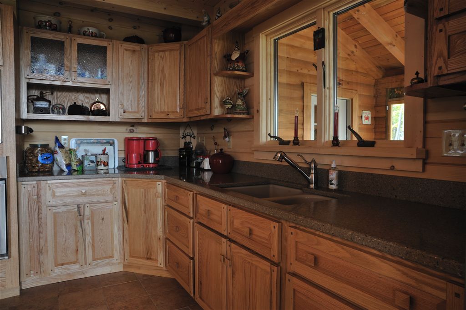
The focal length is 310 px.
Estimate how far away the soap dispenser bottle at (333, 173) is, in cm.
174.6
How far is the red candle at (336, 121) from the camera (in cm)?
183.1
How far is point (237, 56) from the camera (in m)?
2.527
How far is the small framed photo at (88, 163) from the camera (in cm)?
304.5
